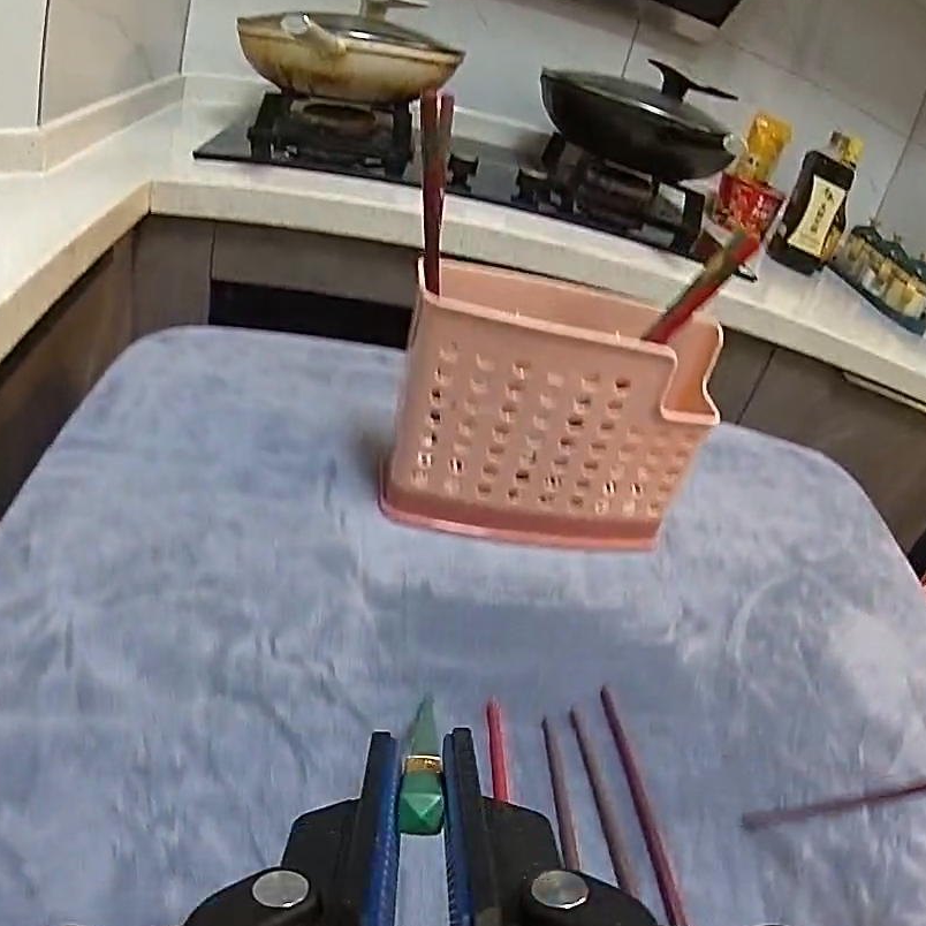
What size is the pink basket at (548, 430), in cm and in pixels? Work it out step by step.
Physical size ~ 15.9 cm
Edge pixels: (533, 544), (581, 287)
Size in pixels = sqrt((581 - 533)**2 + (544 - 287)**2) = 261 px
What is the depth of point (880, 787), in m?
0.340
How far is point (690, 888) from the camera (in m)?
0.283
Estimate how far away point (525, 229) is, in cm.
73.5
